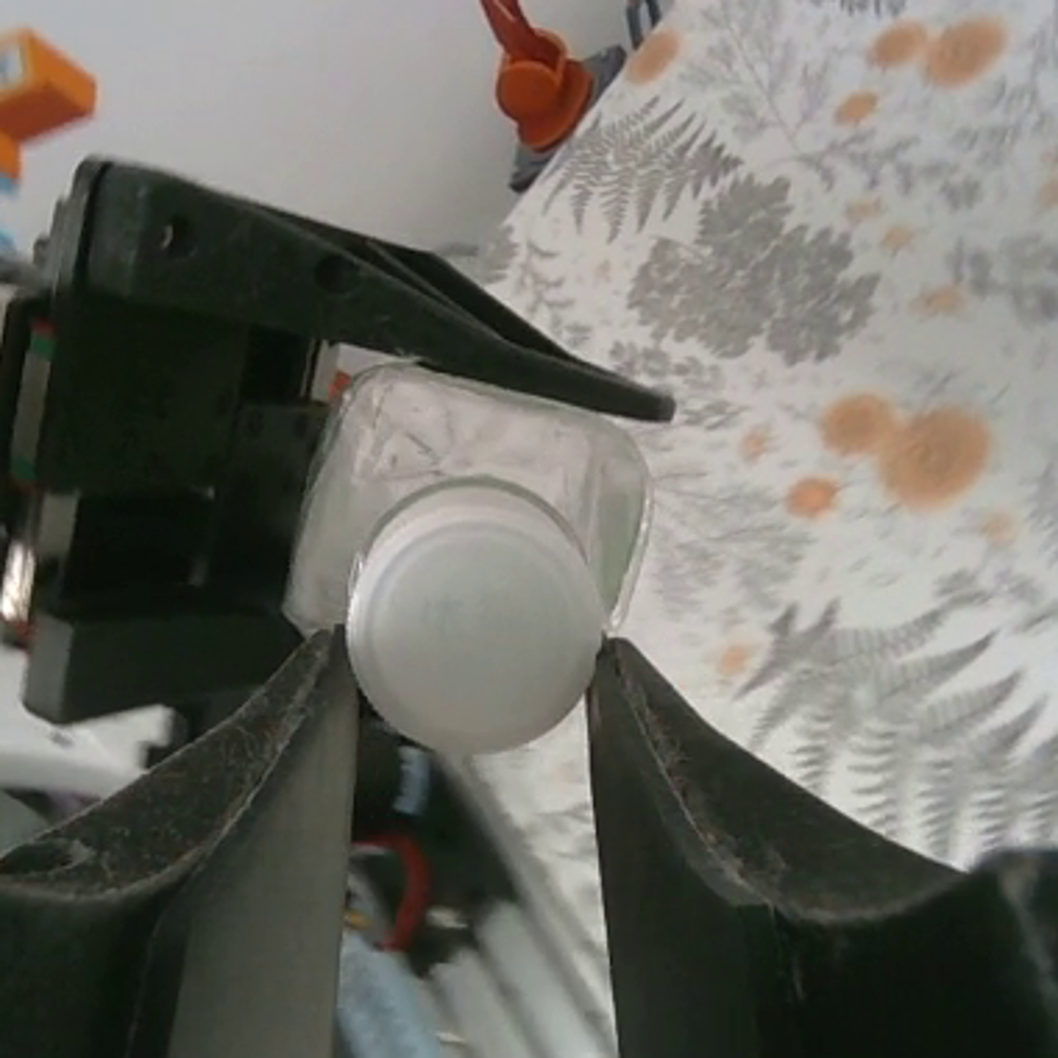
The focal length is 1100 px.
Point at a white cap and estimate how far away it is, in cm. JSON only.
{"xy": [474, 602], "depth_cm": 13.6}
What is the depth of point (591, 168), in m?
0.69
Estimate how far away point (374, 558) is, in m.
0.14
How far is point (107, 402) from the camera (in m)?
0.20
